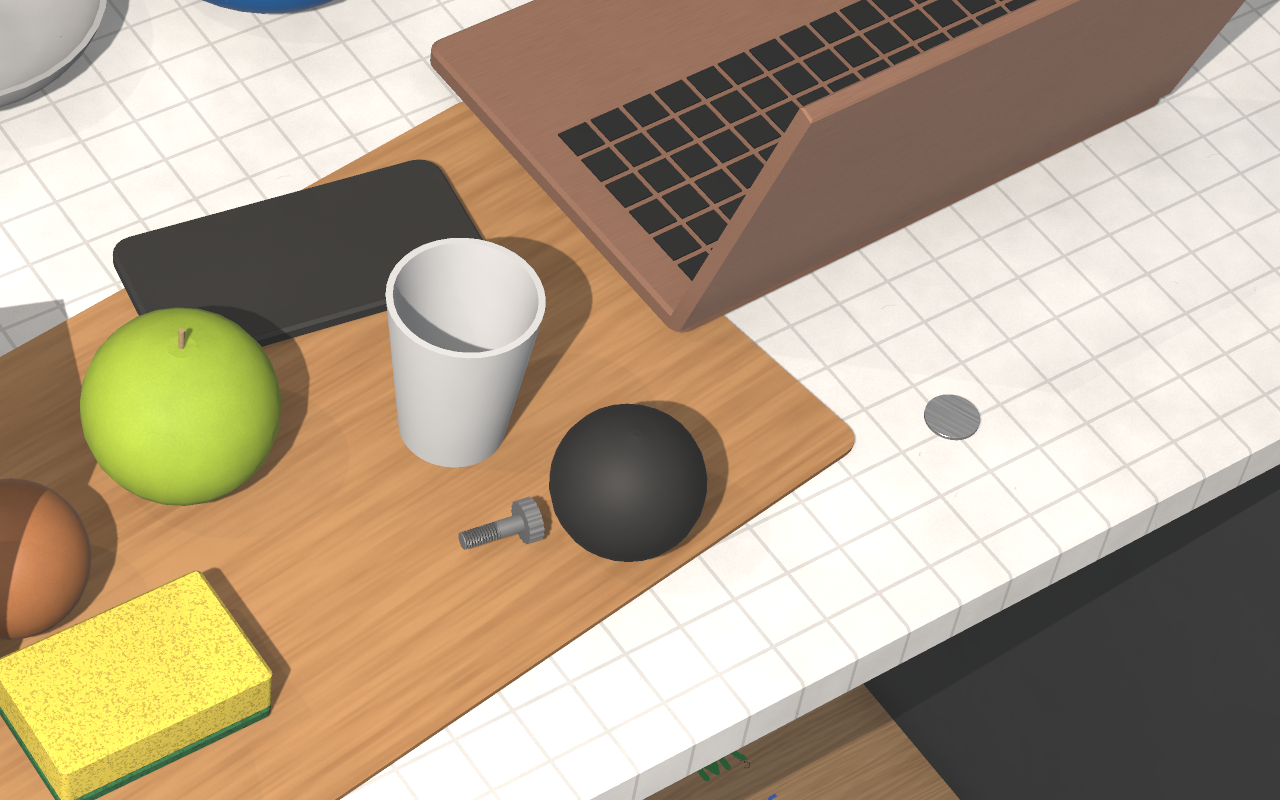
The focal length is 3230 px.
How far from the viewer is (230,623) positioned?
4.246 feet

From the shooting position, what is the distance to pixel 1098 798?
222.4cm

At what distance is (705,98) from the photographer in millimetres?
1542

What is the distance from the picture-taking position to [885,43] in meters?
1.579

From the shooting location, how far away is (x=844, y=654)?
136.0 cm

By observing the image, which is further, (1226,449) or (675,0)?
(675,0)

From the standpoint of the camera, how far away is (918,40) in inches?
62.37

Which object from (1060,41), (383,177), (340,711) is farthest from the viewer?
(383,177)

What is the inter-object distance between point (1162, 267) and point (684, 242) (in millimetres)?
232

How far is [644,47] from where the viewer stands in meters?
1.559

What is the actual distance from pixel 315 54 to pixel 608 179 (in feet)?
0.536

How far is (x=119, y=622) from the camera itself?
4.227ft

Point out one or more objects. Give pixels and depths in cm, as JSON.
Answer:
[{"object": "bolt", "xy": [517, 523], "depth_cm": 136.5}, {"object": "laptop", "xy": [852, 161], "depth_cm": 137.2}]

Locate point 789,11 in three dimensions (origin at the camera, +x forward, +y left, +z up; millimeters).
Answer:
(1587, -74, 191)

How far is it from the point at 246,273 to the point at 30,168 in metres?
0.122

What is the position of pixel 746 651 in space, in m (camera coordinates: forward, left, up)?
(1.355, -0.045, -0.106)

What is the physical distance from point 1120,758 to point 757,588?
2.836 ft

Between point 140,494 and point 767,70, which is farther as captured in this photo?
point 767,70
